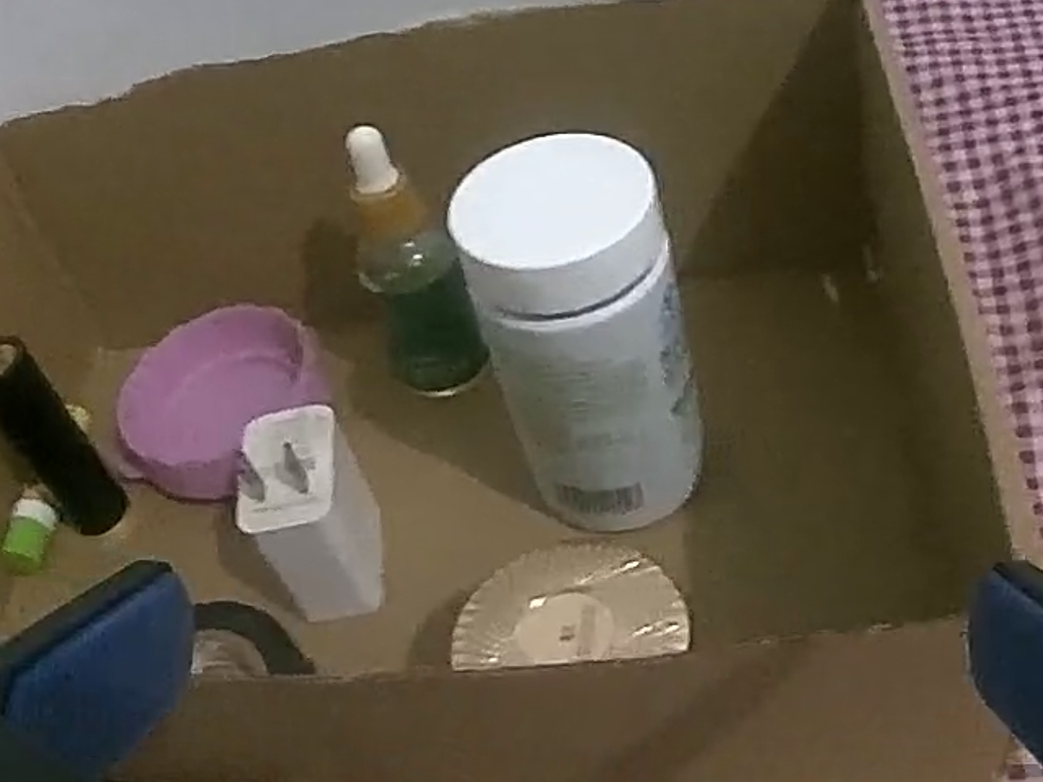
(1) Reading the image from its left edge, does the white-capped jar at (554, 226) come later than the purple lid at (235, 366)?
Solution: yes
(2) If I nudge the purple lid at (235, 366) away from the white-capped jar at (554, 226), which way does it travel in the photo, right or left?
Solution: left
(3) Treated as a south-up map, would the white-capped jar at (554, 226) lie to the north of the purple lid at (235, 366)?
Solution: no
